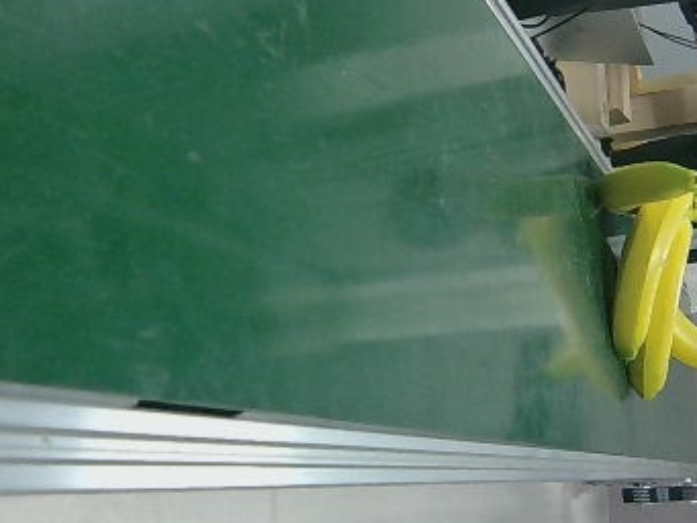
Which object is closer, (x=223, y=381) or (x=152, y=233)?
(x=152, y=233)

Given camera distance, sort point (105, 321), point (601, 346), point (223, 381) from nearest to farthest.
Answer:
1. point (105, 321)
2. point (223, 381)
3. point (601, 346)

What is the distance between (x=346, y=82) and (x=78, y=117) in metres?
0.148

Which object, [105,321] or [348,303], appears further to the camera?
[348,303]

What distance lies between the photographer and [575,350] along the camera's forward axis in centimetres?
67.6

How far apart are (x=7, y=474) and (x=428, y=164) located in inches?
10.32

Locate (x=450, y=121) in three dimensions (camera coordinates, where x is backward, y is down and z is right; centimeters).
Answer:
(-45.3, -6.8, 5.0)

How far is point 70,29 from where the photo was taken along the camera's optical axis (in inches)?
8.34

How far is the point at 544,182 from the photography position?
0.631 metres

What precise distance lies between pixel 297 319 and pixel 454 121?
19.6cm

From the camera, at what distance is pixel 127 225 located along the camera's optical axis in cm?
22.4

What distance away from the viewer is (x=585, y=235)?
745 millimetres

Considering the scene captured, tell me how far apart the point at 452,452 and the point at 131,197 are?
236 mm

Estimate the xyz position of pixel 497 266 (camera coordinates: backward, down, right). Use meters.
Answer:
(-0.505, 0.003, 0.081)

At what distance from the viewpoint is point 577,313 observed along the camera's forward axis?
695 millimetres

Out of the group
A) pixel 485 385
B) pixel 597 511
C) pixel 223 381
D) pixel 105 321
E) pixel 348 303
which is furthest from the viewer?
pixel 597 511

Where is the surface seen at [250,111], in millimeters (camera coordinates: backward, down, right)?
(-279, -44, -29)

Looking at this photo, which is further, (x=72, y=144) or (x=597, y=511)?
(x=597, y=511)

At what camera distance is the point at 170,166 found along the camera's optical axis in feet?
0.791

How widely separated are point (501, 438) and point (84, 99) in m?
0.326

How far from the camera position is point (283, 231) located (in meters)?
0.290

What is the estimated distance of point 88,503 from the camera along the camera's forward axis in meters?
0.507

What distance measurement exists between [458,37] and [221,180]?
0.252 m
